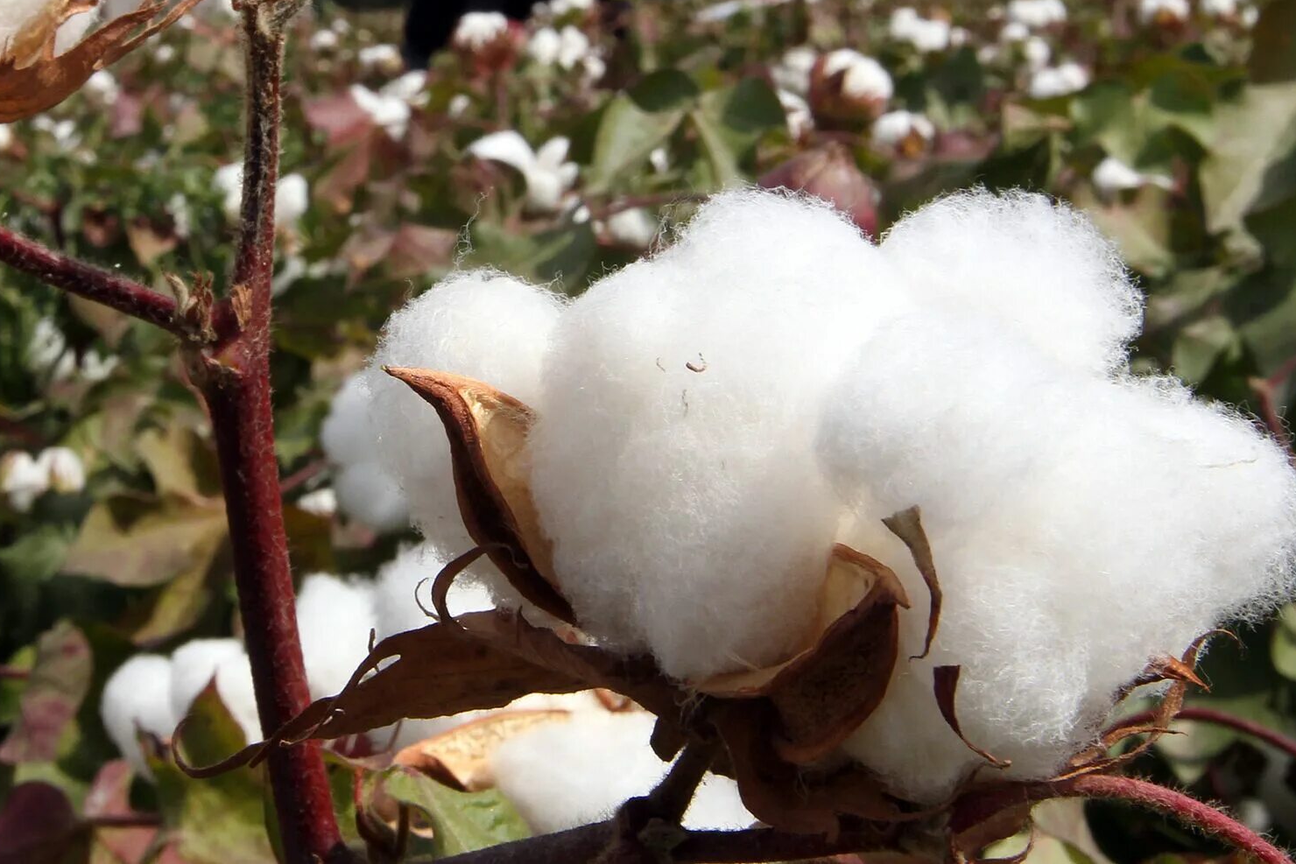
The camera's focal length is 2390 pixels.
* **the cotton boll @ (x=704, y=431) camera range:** 25.8 centimetres
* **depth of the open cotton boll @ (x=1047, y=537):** 25.0 centimetres
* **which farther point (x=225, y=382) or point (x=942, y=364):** point (x=225, y=382)
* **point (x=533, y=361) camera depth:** 27.7 centimetres
